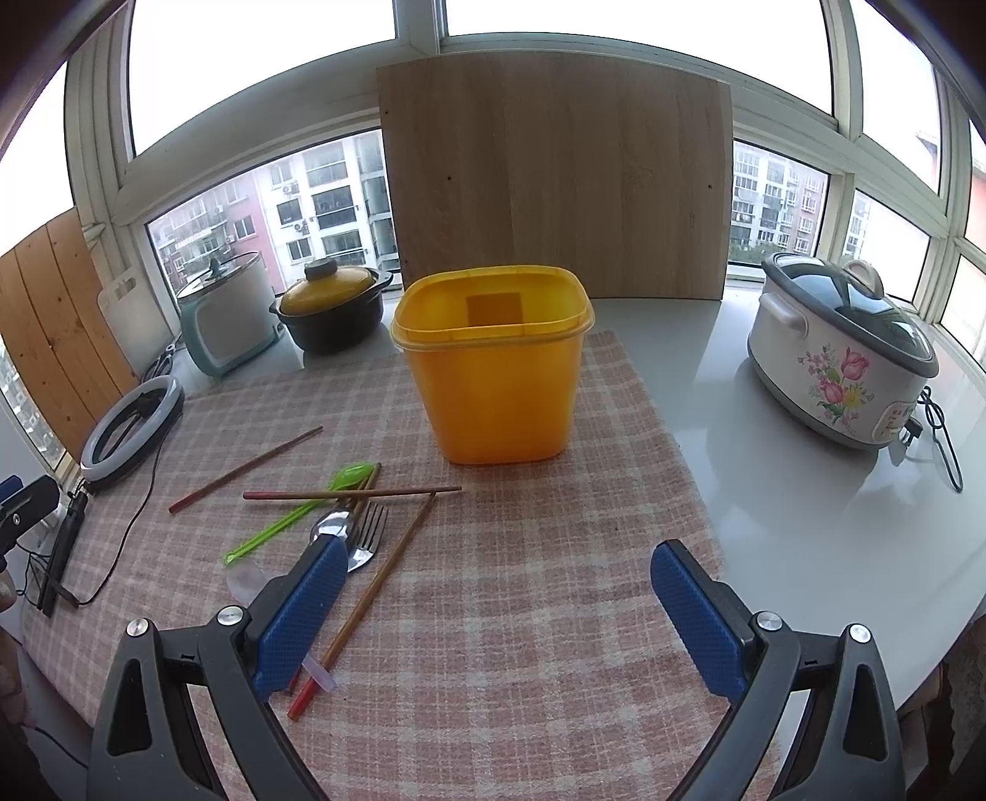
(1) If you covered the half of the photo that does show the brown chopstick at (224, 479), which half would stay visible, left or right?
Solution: right
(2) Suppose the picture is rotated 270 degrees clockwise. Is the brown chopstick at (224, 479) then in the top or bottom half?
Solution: bottom
